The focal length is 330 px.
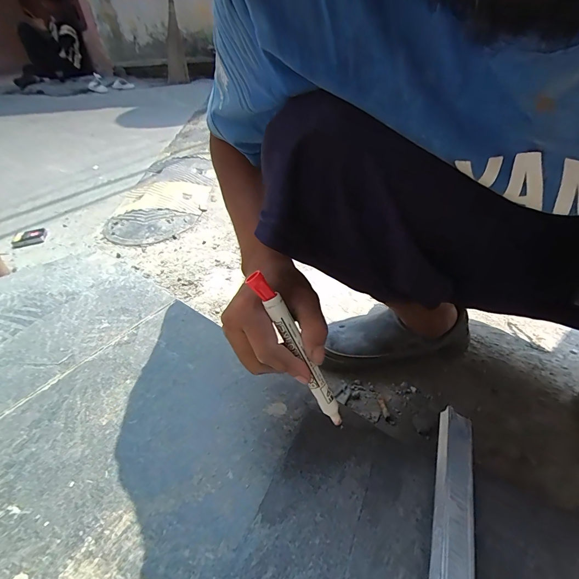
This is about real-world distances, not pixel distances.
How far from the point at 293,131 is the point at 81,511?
38.5 centimetres

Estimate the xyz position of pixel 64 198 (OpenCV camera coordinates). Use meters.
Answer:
(-0.978, -0.395, 1.453)

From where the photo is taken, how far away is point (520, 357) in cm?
56.8

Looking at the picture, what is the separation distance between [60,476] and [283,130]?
1.299 feet

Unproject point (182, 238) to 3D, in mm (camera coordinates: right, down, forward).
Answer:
(-346, -166, 1078)

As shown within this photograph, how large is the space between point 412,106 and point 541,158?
0.289 ft

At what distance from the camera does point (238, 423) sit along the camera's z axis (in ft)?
1.23

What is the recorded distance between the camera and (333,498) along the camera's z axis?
1.010 feet

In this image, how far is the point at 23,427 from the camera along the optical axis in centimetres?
38.5

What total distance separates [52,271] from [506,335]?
0.85m

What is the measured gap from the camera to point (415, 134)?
214 mm

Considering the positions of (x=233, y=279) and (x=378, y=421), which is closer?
(x=378, y=421)

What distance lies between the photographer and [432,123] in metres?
0.21

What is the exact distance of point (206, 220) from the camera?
116.7 centimetres

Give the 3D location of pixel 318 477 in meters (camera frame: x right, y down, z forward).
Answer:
(0.028, 0.181, 0.322)

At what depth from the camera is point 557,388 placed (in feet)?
1.63

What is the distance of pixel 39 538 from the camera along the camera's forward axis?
0.30 m

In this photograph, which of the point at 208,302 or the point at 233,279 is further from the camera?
the point at 233,279

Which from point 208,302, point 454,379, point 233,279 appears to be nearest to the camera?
point 454,379

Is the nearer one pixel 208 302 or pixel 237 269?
pixel 208 302

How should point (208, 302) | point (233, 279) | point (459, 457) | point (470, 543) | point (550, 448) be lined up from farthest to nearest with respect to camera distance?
point (233, 279) > point (208, 302) > point (550, 448) > point (459, 457) > point (470, 543)

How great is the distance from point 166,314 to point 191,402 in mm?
173

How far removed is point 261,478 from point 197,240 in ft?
2.83
